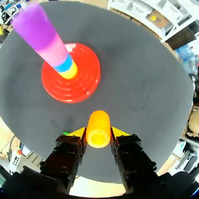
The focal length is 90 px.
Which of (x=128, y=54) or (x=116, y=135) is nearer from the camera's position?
(x=116, y=135)

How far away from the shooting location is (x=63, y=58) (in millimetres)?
120

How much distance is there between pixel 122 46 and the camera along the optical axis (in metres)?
0.245

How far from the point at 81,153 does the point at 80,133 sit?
0.024 meters

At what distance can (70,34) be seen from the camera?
228 mm

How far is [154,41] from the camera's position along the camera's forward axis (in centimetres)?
25.4

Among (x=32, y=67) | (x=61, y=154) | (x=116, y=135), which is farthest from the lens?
(x=32, y=67)

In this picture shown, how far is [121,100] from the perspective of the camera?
9.87 inches

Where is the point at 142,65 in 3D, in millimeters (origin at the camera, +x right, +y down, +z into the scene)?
(143, -113, 253)

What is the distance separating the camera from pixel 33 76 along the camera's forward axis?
0.734 feet

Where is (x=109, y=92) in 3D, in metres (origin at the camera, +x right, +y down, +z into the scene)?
(0.027, -0.018, 0.247)

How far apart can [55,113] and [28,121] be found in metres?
0.123

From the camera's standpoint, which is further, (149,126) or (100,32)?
(149,126)

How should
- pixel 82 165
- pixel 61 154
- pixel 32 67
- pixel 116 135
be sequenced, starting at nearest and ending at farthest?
1. pixel 61 154
2. pixel 116 135
3. pixel 32 67
4. pixel 82 165

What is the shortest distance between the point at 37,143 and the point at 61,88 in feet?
0.770

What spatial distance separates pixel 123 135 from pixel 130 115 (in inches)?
7.12

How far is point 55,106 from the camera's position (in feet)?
0.772

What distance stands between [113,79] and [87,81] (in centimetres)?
7.7

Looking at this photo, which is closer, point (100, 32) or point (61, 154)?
point (61, 154)

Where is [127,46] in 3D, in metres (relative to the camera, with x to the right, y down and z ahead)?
(0.094, -0.178, 0.246)

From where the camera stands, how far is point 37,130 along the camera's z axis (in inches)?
9.11

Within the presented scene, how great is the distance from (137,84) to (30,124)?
15.03 inches

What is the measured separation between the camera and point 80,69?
0.708 feet
